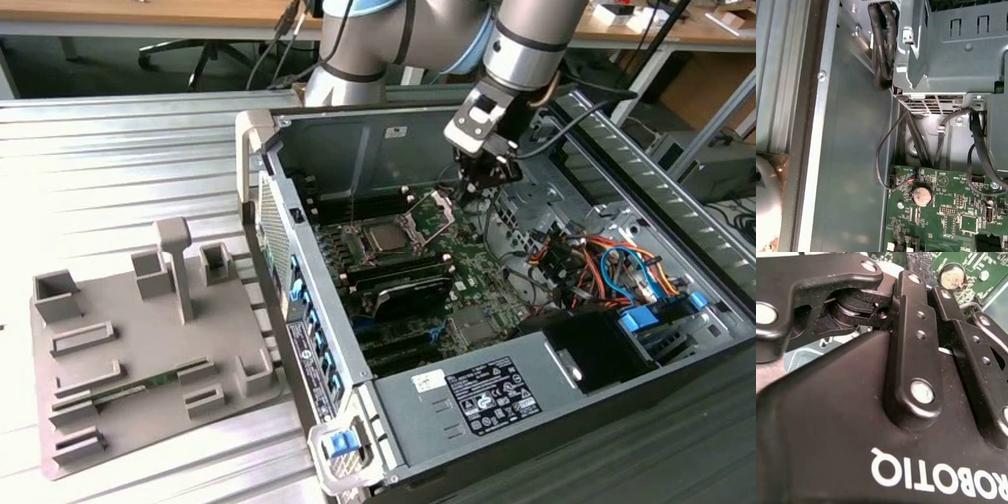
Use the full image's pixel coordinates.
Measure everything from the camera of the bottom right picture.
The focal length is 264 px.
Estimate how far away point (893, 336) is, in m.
0.090
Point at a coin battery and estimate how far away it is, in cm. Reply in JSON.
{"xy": [951, 276], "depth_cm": 20.9}
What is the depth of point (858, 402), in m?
0.068
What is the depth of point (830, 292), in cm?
10.2
